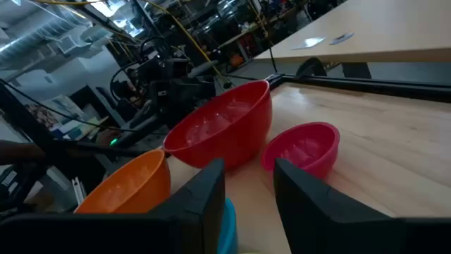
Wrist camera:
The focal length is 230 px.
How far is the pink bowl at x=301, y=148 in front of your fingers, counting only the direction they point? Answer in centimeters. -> Approx. 22.6 centimeters.
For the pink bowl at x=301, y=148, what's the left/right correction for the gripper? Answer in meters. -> Estimate: 0.107 meters to the right.
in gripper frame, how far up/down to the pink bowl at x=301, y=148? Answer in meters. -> The gripper should go 0.099 meters down.
